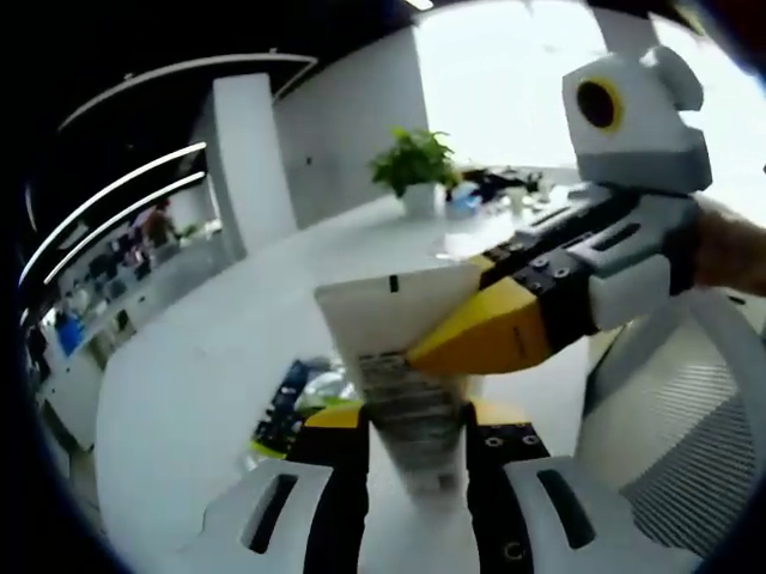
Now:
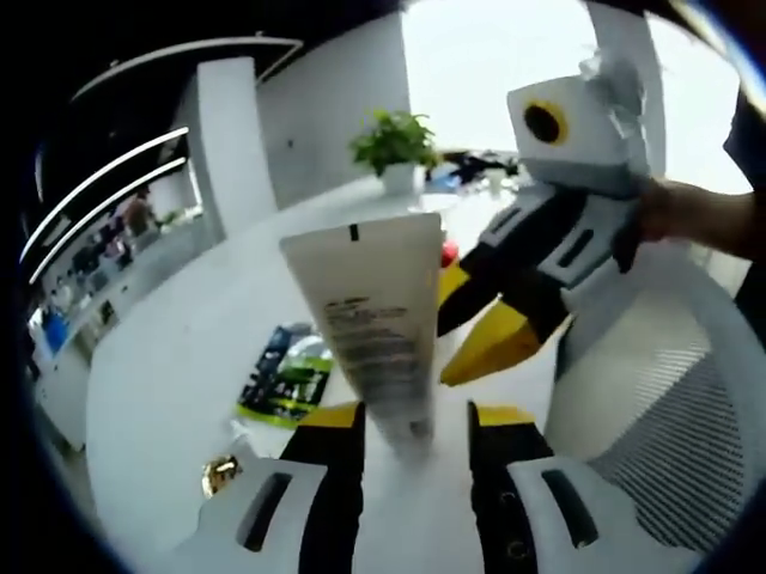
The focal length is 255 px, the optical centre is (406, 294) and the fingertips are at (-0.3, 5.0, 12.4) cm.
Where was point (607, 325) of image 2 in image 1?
[645, 356]
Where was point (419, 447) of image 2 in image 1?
[444, 501]
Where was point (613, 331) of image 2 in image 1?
[651, 362]
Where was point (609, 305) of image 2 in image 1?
[648, 328]
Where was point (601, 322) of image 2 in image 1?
[638, 350]
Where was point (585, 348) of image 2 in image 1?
[620, 381]
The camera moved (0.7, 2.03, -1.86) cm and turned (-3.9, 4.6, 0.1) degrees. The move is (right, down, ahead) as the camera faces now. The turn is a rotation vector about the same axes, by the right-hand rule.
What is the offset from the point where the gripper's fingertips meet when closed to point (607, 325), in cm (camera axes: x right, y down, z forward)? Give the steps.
Match in image 1: (645, 356)
Lens distortion: too large to triangulate
Estimated depth ≈ 20.1 cm
Right of the camera ≈ 20.6 cm
Down from the camera ≈ 3.2 cm
From the fingertips = (right, down, depth) - fingertips = (20.6, 3.2, 20.1) - (-0.3, 5.0, 12.4) = (20.9, -1.8, 7.7) cm
If I closed now, would that point be between the fingertips? no
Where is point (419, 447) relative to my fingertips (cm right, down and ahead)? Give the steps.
Match in image 1: (444, 501)
Lens distortion: too large to triangulate
Estimated depth ≈ 18.2 cm
Right of the camera ≈ 1.0 cm
Down from the camera ≈ 12.5 cm
From the fingertips = (right, down, depth) - fingertips = (1.0, 12.5, 18.2) - (-0.3, 5.0, 12.4) = (1.3, 7.5, 5.8) cm
If I closed now, would that point be between the fingertips? no
